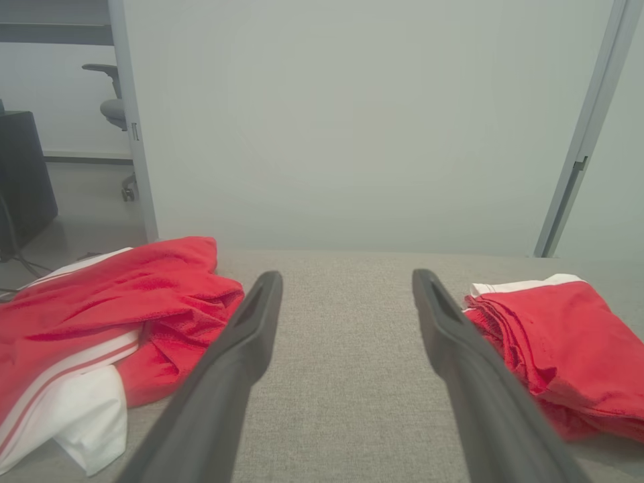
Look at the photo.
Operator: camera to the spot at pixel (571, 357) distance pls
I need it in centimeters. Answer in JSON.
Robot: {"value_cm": 21}
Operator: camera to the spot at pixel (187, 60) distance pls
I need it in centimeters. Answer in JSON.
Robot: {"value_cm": 67}
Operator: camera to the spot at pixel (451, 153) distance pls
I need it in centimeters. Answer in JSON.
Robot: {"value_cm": 73}
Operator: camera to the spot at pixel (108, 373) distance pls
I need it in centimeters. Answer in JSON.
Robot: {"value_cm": 23}
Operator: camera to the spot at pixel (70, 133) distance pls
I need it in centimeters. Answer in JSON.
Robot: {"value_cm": 265}
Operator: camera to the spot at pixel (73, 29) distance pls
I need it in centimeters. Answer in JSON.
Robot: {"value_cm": 74}
